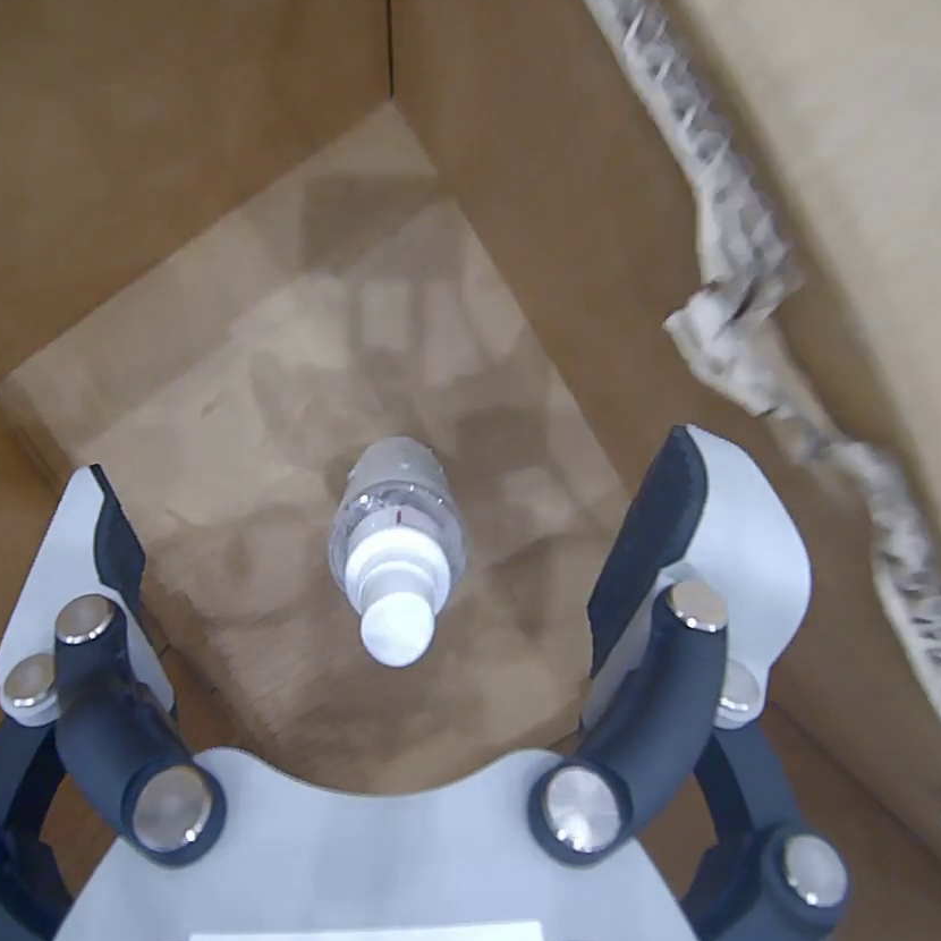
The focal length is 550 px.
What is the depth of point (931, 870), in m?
0.155
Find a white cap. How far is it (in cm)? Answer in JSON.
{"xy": [397, 574], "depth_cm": 11.7}
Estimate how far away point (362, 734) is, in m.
0.260
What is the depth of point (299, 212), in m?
0.226
